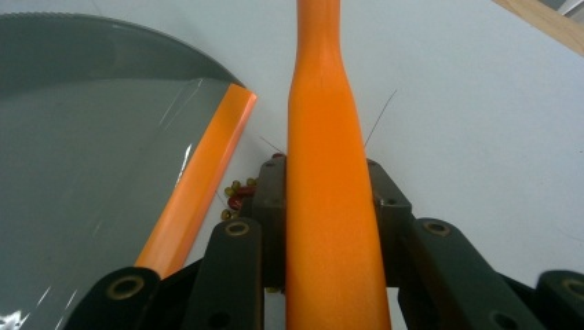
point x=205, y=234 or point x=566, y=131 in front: point x=205, y=234
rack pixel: no rack in view
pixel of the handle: x=327, y=206
